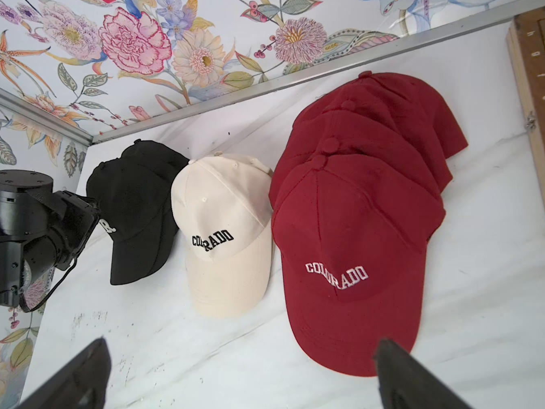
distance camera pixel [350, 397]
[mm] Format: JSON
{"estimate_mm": 334}
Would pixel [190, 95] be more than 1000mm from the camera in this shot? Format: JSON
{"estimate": false}
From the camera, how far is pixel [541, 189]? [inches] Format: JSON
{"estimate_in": 12.4}
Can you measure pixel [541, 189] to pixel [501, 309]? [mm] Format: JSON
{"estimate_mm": 122}
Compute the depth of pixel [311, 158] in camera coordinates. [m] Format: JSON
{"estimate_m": 0.291}
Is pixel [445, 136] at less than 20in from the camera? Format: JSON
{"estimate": true}
